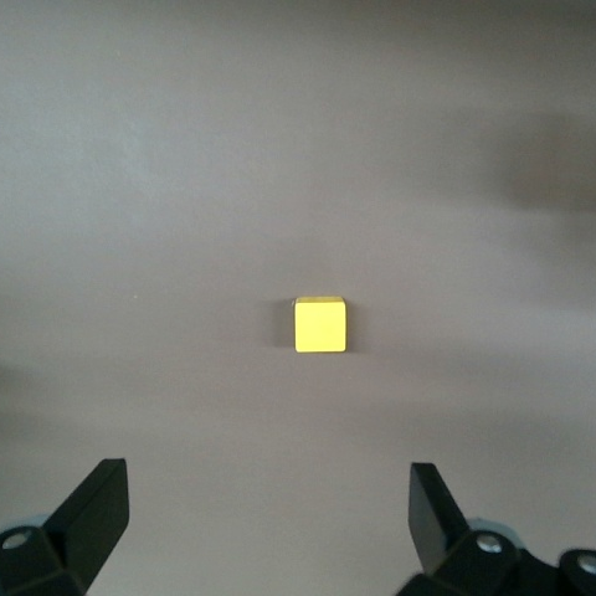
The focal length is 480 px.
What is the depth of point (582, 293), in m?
0.508
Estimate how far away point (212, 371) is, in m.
0.532
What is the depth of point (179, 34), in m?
0.487
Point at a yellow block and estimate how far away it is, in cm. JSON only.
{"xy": [319, 316], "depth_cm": 47.0}
